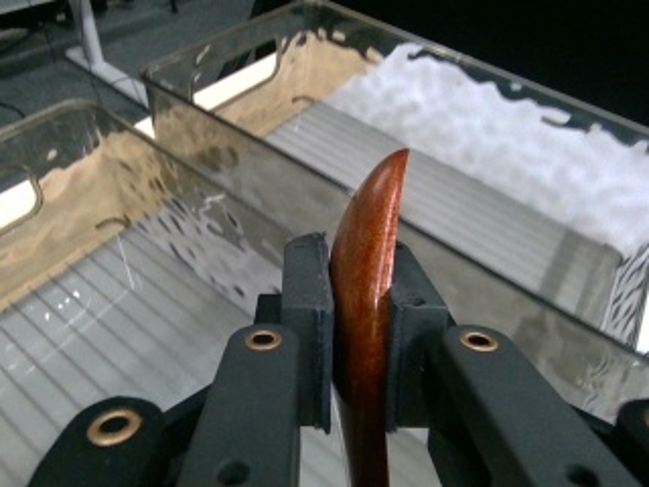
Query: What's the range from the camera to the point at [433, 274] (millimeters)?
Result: Approximately 173 millimeters.
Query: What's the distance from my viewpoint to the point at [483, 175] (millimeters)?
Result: Approximately 308 millimeters.
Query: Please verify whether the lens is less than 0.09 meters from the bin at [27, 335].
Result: No.
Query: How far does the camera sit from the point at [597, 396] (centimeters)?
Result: Approximately 16.1 centimeters.
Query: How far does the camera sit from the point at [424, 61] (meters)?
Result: Approximately 0.284 meters.
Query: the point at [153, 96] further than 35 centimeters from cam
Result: No.
